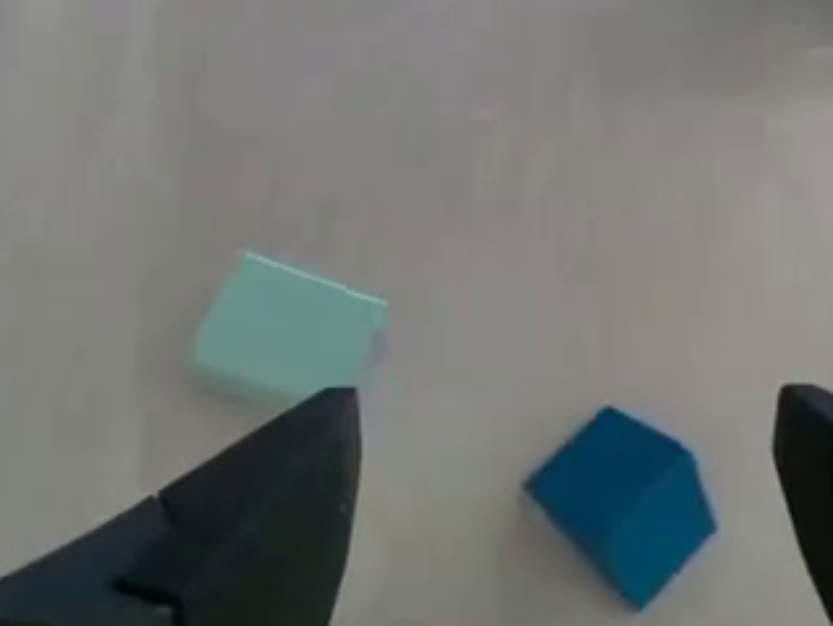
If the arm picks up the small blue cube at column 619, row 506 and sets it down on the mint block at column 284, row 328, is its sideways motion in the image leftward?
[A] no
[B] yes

B

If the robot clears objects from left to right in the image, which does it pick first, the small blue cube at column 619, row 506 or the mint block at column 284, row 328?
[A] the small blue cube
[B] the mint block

B

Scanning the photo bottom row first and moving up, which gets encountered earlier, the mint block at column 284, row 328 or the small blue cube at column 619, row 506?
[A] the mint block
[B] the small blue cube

B

